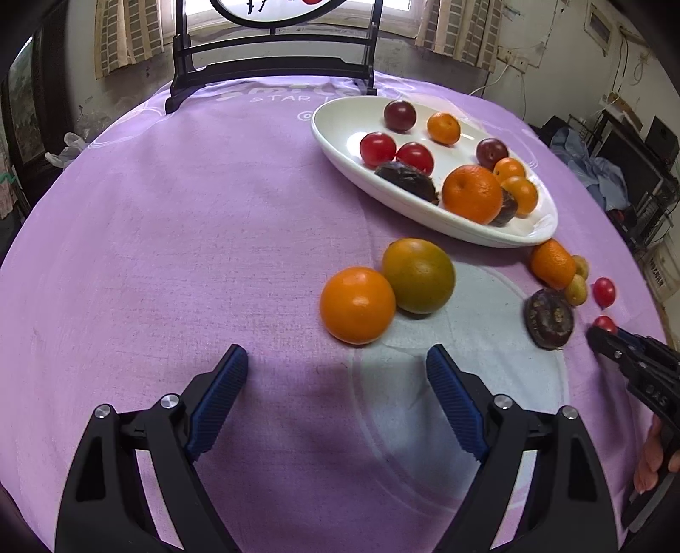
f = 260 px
[request] Depth reading at the smooth round orange located at (358, 304)? Reply in plain English.
[reply] Seen from the camera, the smooth round orange located at (358, 304) lies at a depth of 4.3 inches.
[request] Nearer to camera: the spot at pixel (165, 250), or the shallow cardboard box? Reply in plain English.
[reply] I can't tell, because I don't see any shallow cardboard box.
